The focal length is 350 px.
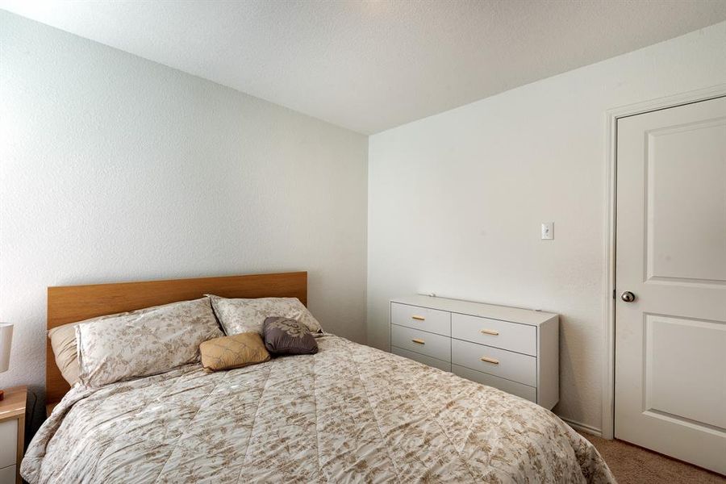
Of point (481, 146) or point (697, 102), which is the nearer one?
point (697, 102)

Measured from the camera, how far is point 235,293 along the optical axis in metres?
2.52

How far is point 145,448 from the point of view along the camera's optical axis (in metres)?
1.12

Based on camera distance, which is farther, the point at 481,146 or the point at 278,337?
the point at 481,146

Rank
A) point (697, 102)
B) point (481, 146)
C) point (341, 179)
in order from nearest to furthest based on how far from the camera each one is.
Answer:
point (697, 102), point (481, 146), point (341, 179)

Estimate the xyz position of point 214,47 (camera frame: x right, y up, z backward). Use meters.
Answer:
(-0.88, 1.15, -2.04)

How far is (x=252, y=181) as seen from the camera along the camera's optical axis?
2.70 meters

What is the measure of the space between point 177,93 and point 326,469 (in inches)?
94.6

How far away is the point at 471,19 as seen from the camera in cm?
177

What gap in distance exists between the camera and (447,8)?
1.70 m

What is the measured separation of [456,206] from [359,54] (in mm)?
1421

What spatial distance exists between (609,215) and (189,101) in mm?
2846

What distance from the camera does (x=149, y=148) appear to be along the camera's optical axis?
2.21 m

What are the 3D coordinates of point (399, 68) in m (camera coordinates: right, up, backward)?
(0.24, 1.13, -2.27)

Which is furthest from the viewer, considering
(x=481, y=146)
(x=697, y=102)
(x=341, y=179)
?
(x=341, y=179)

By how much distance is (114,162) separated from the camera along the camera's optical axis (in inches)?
81.9

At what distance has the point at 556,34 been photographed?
189 cm

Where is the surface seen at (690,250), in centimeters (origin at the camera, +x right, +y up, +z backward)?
(180, -5, -190)

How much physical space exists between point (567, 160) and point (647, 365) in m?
1.34

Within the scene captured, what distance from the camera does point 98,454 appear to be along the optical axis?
3.68 feet

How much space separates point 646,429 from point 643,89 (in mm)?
1997

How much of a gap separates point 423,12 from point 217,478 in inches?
82.2

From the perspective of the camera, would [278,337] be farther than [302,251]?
No
